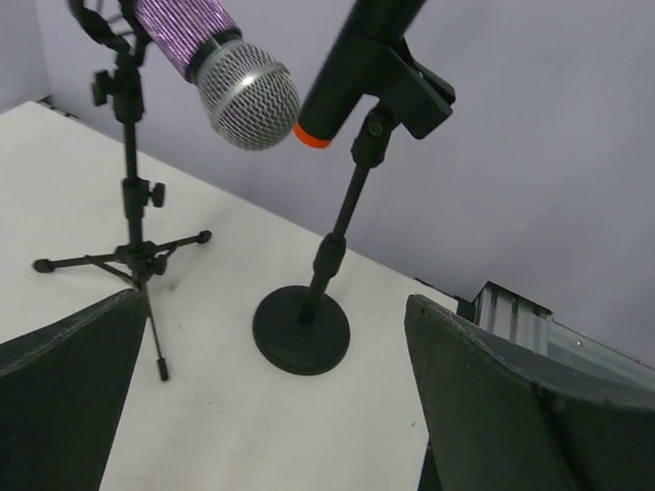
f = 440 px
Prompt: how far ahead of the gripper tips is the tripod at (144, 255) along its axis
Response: Roughly 19.4cm.

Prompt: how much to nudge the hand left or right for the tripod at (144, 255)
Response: It comes to 14.1cm to the left.

